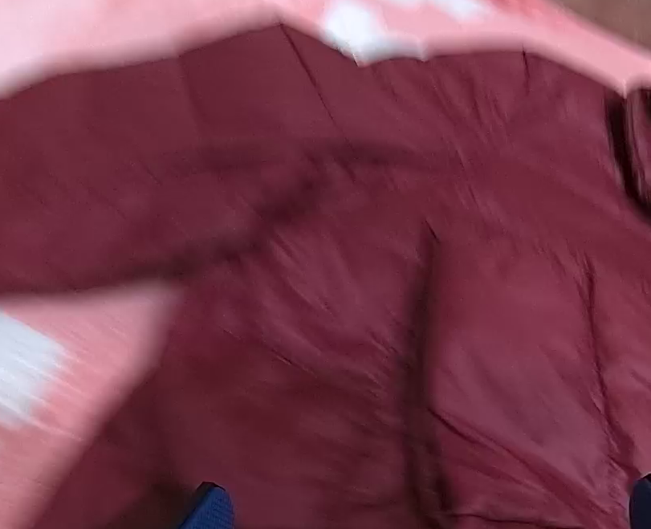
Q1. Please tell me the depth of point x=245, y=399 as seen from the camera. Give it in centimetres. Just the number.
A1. 14.3

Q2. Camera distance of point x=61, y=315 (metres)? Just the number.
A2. 0.166

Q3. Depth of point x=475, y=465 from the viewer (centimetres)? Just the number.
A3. 14.0

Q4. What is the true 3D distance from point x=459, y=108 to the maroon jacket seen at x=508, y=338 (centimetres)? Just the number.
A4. 15.0

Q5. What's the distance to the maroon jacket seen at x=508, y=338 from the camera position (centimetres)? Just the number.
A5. 17.3

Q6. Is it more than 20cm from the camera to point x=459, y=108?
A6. Yes.

